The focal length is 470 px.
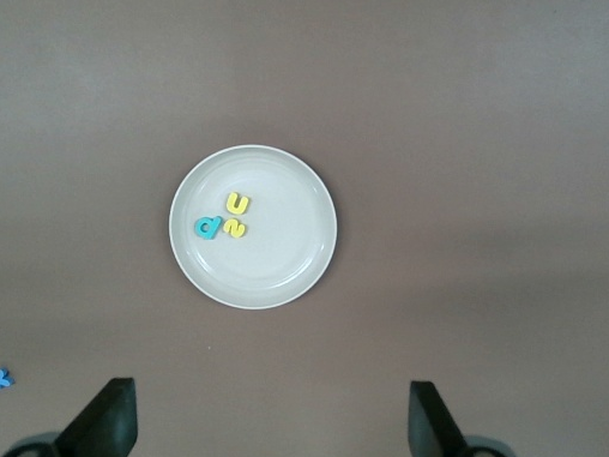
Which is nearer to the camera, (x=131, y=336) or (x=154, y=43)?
(x=154, y=43)

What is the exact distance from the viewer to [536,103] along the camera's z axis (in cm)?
54.8

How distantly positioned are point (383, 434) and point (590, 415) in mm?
283

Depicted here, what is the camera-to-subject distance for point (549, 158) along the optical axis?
56.1 centimetres

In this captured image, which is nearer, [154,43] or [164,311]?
[154,43]

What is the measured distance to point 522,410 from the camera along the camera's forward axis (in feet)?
2.04

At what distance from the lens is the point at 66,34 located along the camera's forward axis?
1.745 feet

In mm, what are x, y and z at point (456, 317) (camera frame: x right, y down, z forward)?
(196, 115, 598)

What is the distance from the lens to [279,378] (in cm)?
61.4

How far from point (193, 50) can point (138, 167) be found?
6.02 inches

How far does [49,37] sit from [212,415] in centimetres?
51.1

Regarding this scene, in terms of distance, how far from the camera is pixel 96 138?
0.55m

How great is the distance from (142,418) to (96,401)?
55.8 cm

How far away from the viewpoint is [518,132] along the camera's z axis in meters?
0.56

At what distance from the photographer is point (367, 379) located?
0.61m

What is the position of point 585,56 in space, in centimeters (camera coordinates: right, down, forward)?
(33.2, -20.2, 53.8)

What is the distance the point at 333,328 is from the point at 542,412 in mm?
309

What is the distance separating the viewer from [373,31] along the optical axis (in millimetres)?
532

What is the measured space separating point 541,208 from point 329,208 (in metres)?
0.27

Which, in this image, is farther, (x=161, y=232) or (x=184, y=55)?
(x=161, y=232)

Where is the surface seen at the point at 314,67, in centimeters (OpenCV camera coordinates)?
(1.2, -18.8, 54.0)
